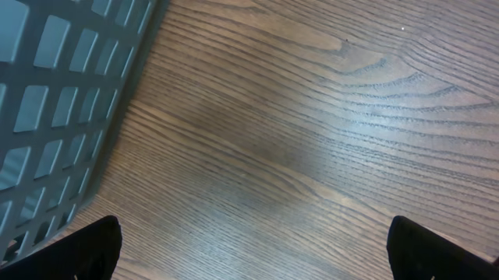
(1) Checking: how far is the grey plastic basket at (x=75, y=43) from my camera right now in centimetres? Just the number.
Solution: 14.1
(2) how to center the jaws on the grey plastic basket? left or right, up or down, how much
(Unit: centimetres) Just the number. Positive means left and up.
Solution: 9.8, 6.0
